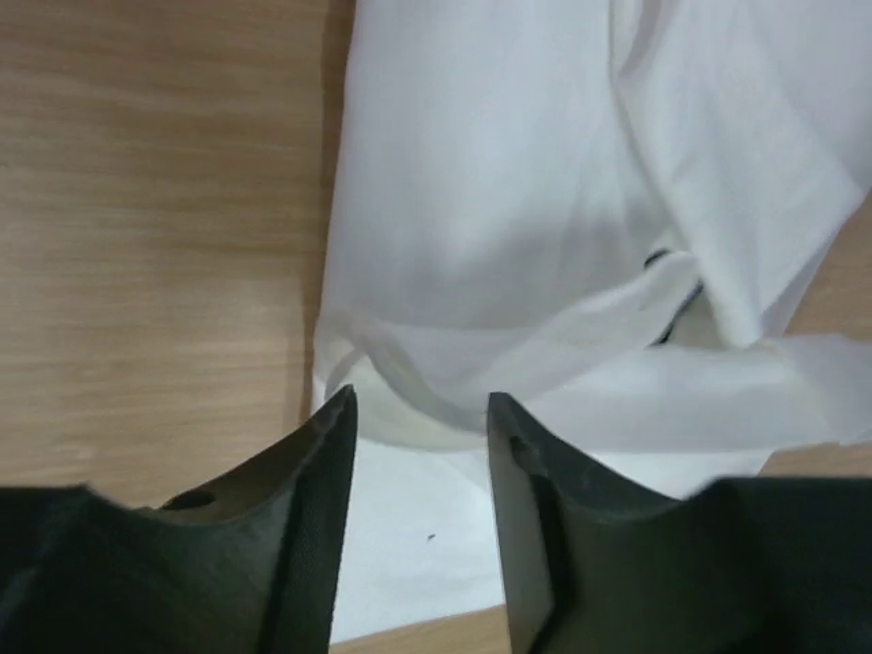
Question: You're trying to reach the white cloth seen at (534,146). Move left or right?
Answer: right

Question: Give the along-axis distance from the fingertip plane to the white cloth. In cm, please.
Answer: approximately 6.8 centimetres

